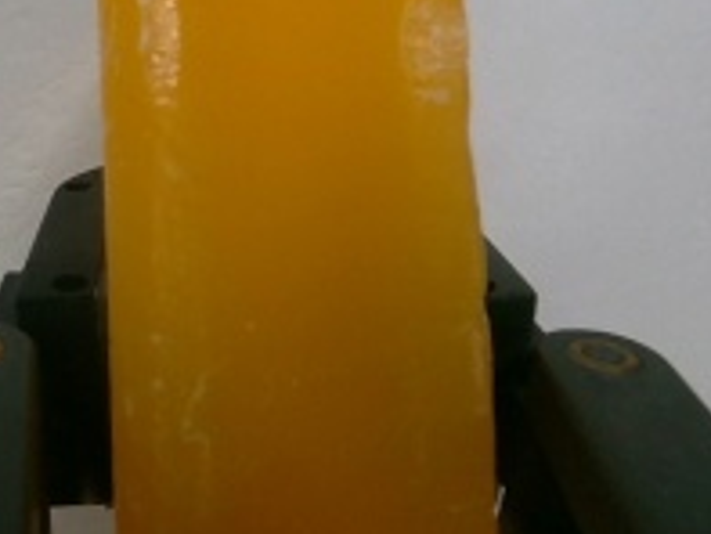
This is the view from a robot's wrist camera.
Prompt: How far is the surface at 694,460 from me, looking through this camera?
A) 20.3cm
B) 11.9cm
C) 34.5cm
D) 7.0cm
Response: D

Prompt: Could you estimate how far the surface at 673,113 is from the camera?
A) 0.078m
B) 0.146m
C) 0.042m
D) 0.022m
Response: B

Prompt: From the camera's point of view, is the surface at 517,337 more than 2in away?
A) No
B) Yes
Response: B

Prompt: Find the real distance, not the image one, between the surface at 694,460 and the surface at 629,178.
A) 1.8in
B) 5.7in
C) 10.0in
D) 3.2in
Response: D

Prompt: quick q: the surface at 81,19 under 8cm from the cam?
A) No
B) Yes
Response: A

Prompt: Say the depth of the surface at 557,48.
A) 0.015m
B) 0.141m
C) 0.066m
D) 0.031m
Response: B

